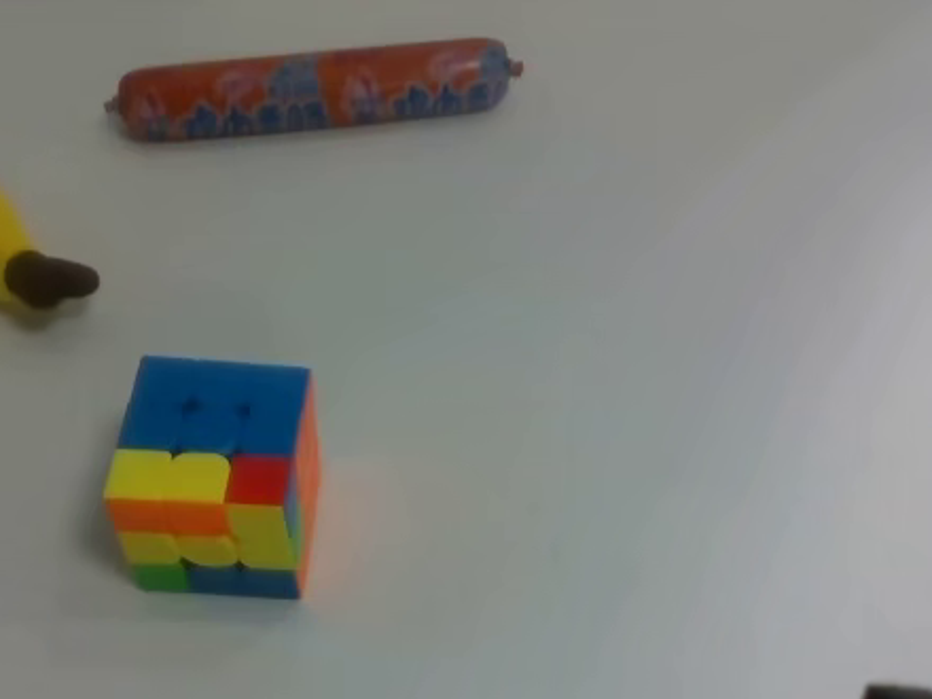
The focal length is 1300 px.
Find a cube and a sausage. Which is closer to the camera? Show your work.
Cube: pixel (219, 479), depth ~ 39.9 cm
Sausage: pixel (314, 85), depth ~ 62.1 cm
Depths: 39.9 < 62.1
Closer: cube
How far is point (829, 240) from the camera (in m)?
0.56
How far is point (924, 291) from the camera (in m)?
0.54
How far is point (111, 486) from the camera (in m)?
0.40
